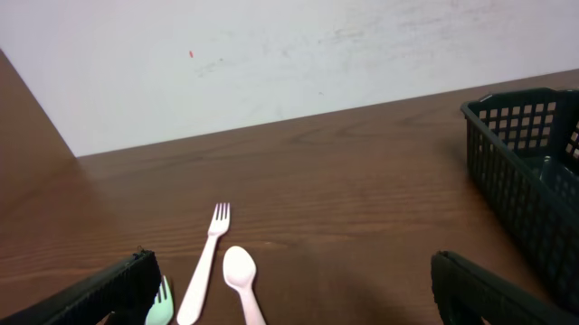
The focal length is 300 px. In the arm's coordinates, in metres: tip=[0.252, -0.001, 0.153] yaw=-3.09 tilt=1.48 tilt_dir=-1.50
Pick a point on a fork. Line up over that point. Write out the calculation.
Fork: pixel (192, 305)
Spot straight below the gripper: below the image
Gap right in the image: about -0.125 m
Gap up in the image: about 0.103 m
Image right, in the arm's axes = (cos(yaw), sin(yaw)) = (cos(-3.09), sin(-3.09)) = (-0.999, -0.052)
Image up, in the arm's axes = (-sin(yaw), cos(yaw)) = (0.052, -0.999)
Move = gap right * image right + gap up * image up = -0.125 * (-0.999, -0.052) + 0.103 * (0.052, -0.999) = (0.130, -0.096) m
New position = tip + move = (0.252, -0.001) + (0.130, -0.096) = (0.382, -0.097) m
Distance to move = sqrt(0.130^2 + (-0.096)^2) = 0.162 m
Lined up before moving (within 0.02 m)? 0.162 >= 0.02, so no
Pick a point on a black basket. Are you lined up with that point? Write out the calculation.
Black basket: pixel (521, 122)
Spot straight below the gripper: below the image
Gap right in the image: about 0.256 m
Gap up in the image: about 0.257 m
Image right, in the arm's axes = (cos(yaw), sin(yaw)) = (cos(-3.09), sin(-3.09)) = (-0.999, -0.052)
Image up, in the arm's axes = (-sin(yaw), cos(yaw)) = (0.052, -0.999)
Move = gap right * image right + gap up * image up = 0.256 * (-0.999, -0.052) + 0.257 * (0.052, -0.999) = (-0.242, -0.270) m
New position = tip + move = (0.252, -0.001) + (-0.242, -0.270) = (0.010, -0.271) m
Distance to move = sqrt((-0.242)^2 + (-0.270)^2) = 0.363 m
Lined up (within 0.02 m)? 0.363 >= 0.02, so no
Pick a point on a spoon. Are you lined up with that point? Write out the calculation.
Spoon: pixel (240, 270)
Spot straight below the gripper: below the image
Gap right in the image: about -0.082 m
Gap up in the image: about 0.135 m
Image right, in the arm's axes = (cos(yaw), sin(yaw)) = (cos(-3.09), sin(-3.09)) = (-0.999, -0.052)
Image up, in the arm's axes = (-sin(yaw), cos(yaw)) = (0.052, -0.999)
Move = gap right * image right + gap up * image up = -0.082 * (-0.999, -0.052) + 0.135 * (0.052, -0.999) = (0.089, -0.131) m
New position = tip + move = (0.252, -0.001) + (0.089, -0.131) = (0.341, -0.132) m
Distance to move = sqrt(0.089^2 + (-0.131)^2) = 0.158 m
Lined up (within 0.02 m)? 0.158 >= 0.02, so no
